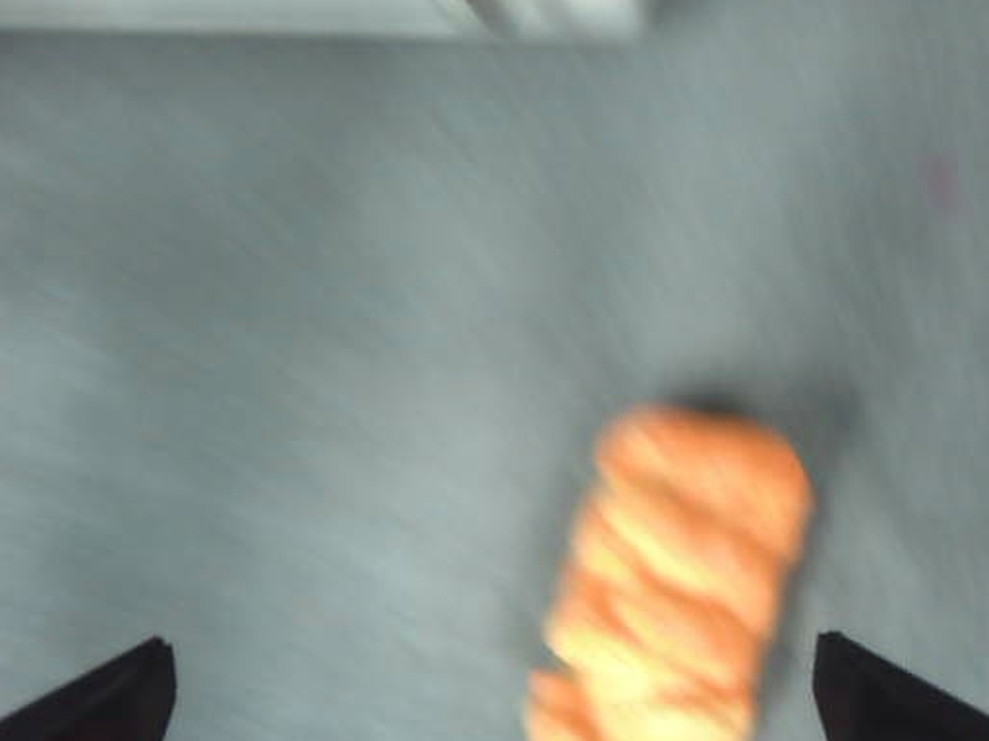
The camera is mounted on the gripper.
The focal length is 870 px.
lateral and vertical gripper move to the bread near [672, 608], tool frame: Right by 5 cm, down by 5 cm.
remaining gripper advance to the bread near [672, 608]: 9 cm.
